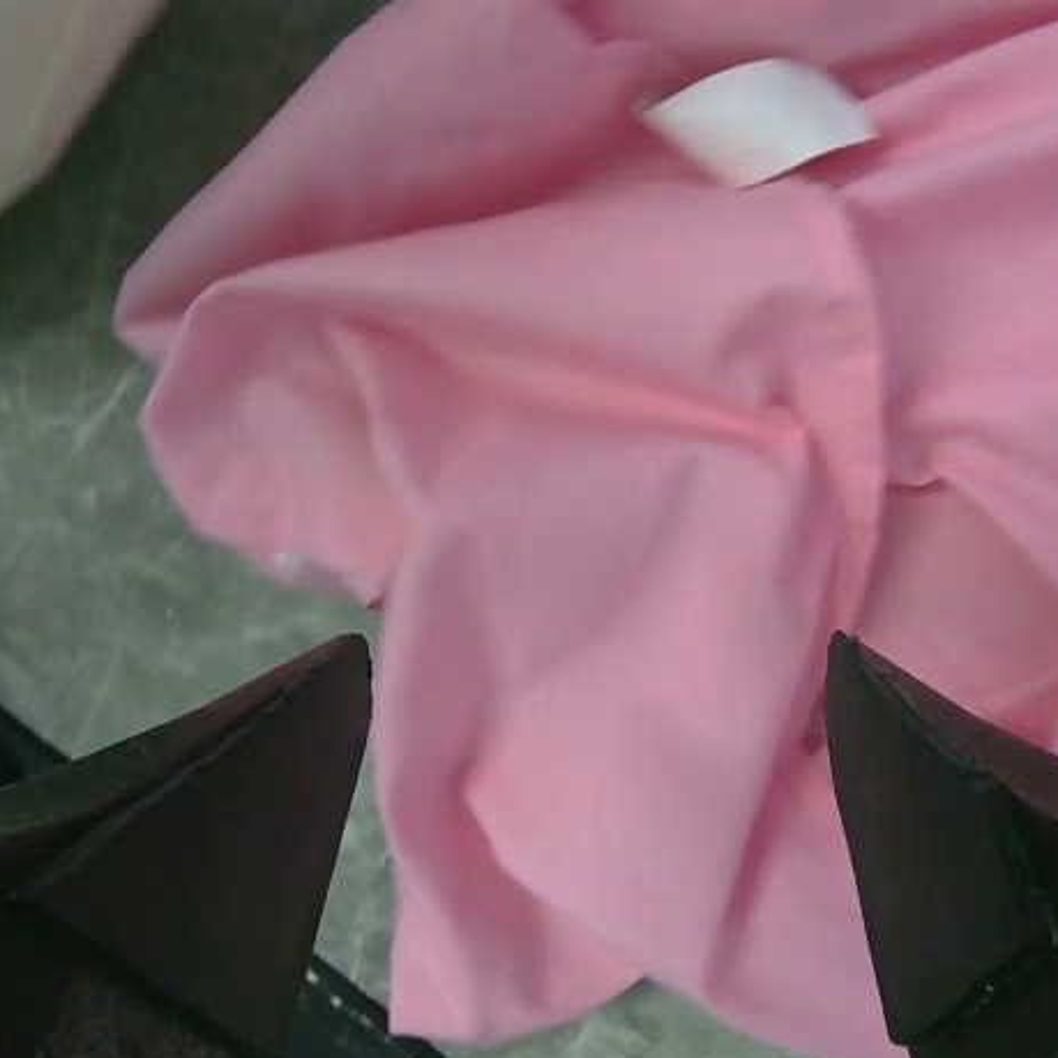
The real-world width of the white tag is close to 3 cm.
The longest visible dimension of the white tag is 4 cm.
